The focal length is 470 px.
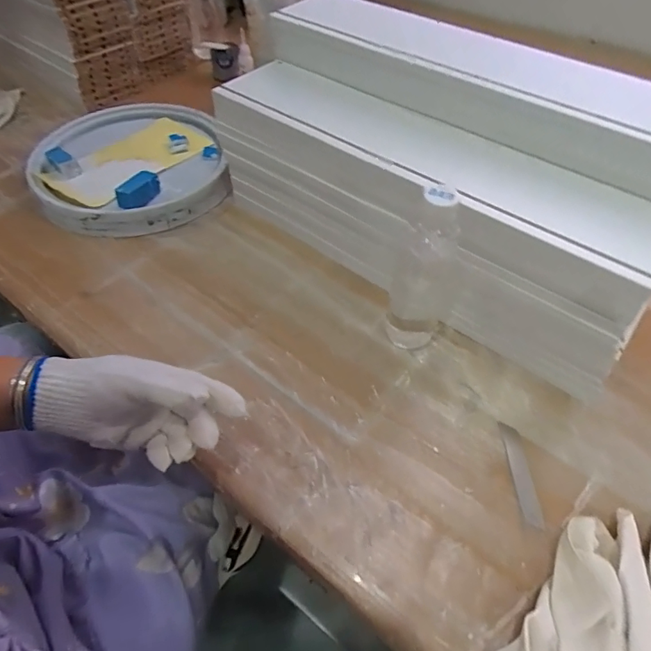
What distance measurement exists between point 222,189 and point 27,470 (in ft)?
1.39

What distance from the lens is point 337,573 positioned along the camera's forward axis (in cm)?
39.0

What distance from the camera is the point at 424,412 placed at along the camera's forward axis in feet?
1.56

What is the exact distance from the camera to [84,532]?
47.1 centimetres

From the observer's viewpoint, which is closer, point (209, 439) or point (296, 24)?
point (209, 439)

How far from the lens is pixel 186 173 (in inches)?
26.96

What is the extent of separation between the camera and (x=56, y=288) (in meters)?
0.58

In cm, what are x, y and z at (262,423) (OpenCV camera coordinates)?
(-6.3, 9.8, 46.9)

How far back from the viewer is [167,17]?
816 mm

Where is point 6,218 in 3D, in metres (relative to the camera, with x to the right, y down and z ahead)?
(-0.437, -0.147, 0.643)

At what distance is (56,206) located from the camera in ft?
2.04

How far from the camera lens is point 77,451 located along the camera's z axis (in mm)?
555

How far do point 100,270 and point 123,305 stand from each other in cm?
7.1

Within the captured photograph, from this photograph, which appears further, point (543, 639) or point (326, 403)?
point (326, 403)

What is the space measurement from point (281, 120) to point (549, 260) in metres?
0.32

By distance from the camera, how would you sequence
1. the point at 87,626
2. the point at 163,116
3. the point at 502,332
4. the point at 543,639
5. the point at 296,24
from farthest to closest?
the point at 163,116 > the point at 296,24 > the point at 502,332 > the point at 87,626 > the point at 543,639

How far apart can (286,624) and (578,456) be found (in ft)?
2.66

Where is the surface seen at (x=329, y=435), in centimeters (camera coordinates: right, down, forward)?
(0.4, 10.8, 46.0)

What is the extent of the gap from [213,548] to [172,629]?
0.09 metres

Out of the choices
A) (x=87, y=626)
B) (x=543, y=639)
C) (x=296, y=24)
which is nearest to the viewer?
(x=543, y=639)

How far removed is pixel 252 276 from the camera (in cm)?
59.6

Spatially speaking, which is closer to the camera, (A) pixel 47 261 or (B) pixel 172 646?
(B) pixel 172 646

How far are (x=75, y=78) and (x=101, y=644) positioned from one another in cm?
80.6
